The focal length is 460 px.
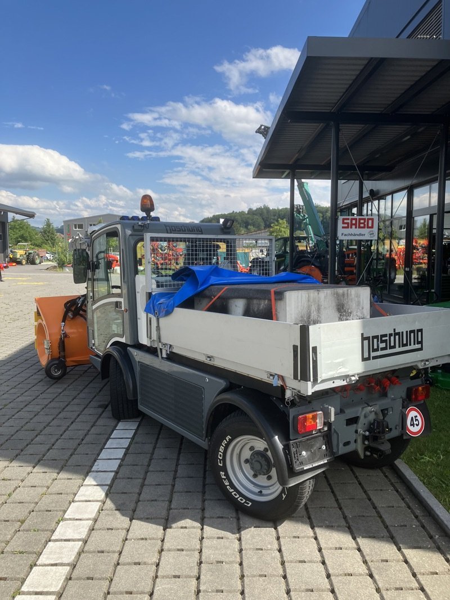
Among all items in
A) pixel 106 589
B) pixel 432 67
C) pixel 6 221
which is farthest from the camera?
pixel 6 221

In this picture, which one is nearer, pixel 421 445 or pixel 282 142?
pixel 421 445

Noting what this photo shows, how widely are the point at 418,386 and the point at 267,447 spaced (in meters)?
1.34

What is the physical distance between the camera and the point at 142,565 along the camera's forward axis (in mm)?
2805

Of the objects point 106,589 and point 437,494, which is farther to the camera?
point 437,494

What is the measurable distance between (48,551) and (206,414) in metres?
1.41

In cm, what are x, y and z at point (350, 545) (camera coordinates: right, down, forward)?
(82, 161, 298)

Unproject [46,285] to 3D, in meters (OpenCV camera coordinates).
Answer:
(-9.75, -0.77, 25.00)

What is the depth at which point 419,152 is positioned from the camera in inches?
465

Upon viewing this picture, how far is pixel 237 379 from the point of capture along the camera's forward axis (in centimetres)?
346

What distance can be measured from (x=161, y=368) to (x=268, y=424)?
158 centimetres

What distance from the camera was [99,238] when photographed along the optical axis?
562cm

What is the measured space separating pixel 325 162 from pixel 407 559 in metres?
12.0

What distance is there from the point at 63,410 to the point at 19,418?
0.51 meters

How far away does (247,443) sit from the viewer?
3395mm

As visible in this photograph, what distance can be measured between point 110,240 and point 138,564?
3.45 m

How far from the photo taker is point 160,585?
2.64 metres

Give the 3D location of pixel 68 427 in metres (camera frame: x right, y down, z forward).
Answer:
(-1.74, 1.42, 5.09)

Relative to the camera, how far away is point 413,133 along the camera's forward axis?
1017cm

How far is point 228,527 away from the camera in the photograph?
3211mm

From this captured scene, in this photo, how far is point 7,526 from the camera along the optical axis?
3238mm

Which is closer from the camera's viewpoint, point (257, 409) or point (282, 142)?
point (257, 409)

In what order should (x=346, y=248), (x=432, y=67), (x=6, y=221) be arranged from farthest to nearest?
(x=6, y=221)
(x=346, y=248)
(x=432, y=67)
